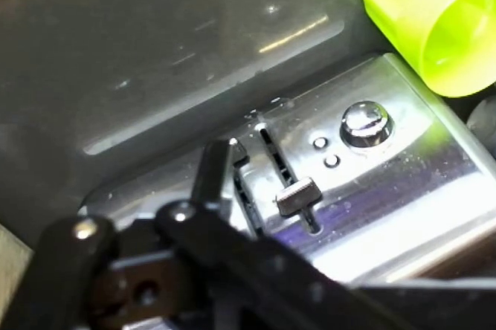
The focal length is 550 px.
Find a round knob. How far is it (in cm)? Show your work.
Position in the image: (366, 124)
Endpoints: (340, 124), (393, 124)
Size in pixels = 393 - 340 = 53 px
Real size ≈ 3.6 cm
Distance from the camera = focal length · real size / size in pixels = 550 · 3.6 / 53 = 37.4 cm
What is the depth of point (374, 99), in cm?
40.7
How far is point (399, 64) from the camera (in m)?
0.43
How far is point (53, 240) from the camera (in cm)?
10.4
